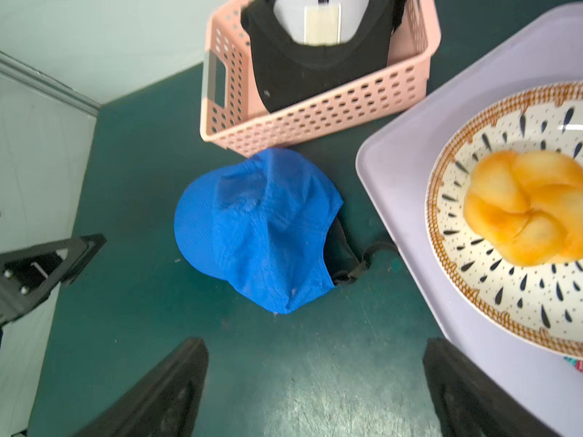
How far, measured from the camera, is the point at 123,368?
17.62 inches

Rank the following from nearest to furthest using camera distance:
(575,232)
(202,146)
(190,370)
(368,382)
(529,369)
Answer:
(190,370)
(575,232)
(529,369)
(368,382)
(202,146)

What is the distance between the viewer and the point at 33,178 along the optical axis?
0.618m

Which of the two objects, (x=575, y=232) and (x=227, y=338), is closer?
(x=575, y=232)

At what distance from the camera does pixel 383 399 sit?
0.813 feet

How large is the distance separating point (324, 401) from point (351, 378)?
0.132ft

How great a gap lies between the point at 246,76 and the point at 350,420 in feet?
1.541

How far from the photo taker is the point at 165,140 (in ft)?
1.737

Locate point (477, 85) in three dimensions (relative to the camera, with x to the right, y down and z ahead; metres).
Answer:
(0.209, -0.140, 0.255)

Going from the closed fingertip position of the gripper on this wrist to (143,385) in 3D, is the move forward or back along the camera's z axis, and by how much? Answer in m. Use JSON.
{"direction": "back", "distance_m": 0.024}

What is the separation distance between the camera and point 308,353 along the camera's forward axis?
0.971 feet

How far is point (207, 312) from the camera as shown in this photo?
38.2 cm

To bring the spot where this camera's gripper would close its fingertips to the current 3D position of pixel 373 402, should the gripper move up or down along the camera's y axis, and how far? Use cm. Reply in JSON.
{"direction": "down", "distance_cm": 13.0}

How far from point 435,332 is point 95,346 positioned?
58.4 centimetres

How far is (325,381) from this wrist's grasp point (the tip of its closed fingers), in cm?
22.3

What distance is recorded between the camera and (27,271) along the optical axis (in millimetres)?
289

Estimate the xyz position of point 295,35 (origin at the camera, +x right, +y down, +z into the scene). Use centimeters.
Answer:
(0.6, -22.6, 32.1)

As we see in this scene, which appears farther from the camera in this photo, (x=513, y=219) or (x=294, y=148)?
(x=294, y=148)

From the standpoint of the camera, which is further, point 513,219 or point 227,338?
point 227,338

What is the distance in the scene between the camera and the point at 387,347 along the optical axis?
0.255 m

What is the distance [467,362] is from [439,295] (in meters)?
0.186

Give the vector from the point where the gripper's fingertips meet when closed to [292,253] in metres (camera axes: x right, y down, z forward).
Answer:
(-0.006, -0.014, 0.168)

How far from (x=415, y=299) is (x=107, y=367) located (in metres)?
0.528

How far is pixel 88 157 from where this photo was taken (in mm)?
708

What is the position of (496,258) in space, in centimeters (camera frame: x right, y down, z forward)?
(18.7, 3.3, 20.9)

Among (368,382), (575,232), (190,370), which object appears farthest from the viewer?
(368,382)

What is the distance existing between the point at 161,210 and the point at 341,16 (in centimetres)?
42.3
